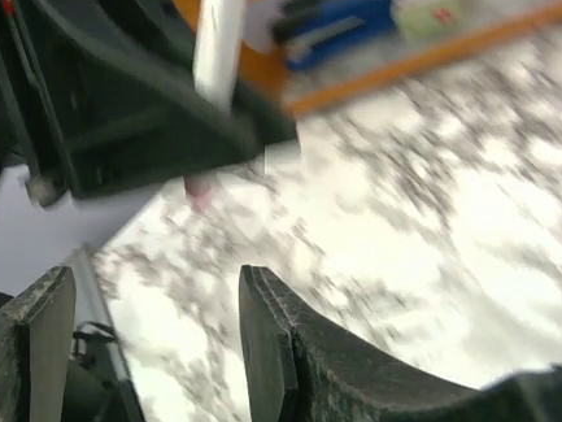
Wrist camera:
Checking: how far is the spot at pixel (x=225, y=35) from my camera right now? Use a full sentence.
The camera depth at the spot at pixel (x=225, y=35) is 0.175 m.
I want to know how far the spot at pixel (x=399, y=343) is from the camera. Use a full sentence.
The spot at pixel (x=399, y=343) lies at roughly 0.394 m from the camera.
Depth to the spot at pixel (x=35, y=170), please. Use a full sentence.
The camera's distance to the spot at pixel (x=35, y=170) comes out to 0.209 m.
